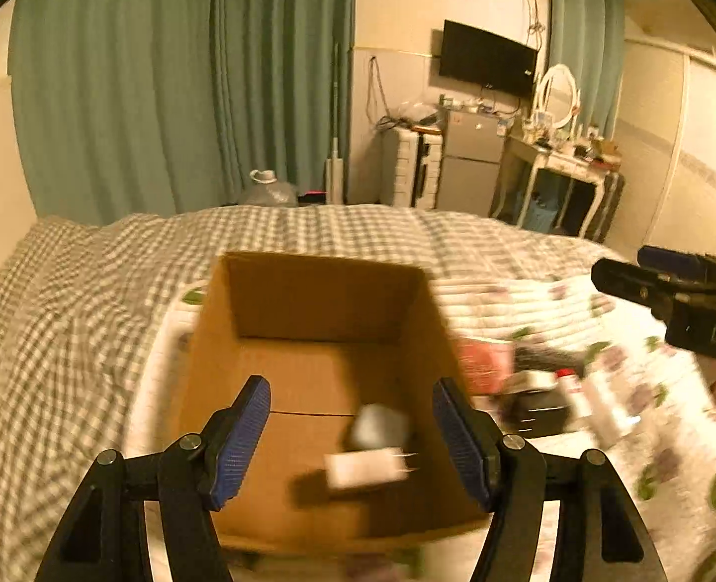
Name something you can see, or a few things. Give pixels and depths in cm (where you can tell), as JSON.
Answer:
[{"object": "white bottle", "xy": [605, 405]}, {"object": "grey checked sheet", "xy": [88, 301], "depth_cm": 27.7}, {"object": "open cardboard box", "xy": [322, 305], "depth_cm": 28.6}, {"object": "white charger plug", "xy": [366, 467], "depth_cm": 18.8}]

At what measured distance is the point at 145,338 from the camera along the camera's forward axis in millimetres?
255

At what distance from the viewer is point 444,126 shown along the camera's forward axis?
60.27 inches

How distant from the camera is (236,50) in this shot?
4.640 ft

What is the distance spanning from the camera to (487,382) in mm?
315

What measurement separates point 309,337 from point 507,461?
262 millimetres

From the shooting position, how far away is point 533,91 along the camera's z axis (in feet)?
5.050

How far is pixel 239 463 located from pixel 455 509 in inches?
7.06

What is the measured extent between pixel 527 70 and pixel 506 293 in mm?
2137

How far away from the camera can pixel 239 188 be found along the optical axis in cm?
204.0

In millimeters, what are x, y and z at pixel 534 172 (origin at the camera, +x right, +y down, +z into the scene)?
(1119, -755, 1600)

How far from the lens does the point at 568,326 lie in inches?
14.89

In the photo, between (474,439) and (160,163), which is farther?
(160,163)

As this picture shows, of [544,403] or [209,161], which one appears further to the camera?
[209,161]

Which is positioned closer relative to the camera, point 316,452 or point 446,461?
point 446,461

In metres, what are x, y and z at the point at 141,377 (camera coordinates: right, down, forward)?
(-0.192, 0.075, 0.214)

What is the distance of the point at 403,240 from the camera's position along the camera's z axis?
43.6 cm

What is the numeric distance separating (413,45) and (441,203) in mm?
1097
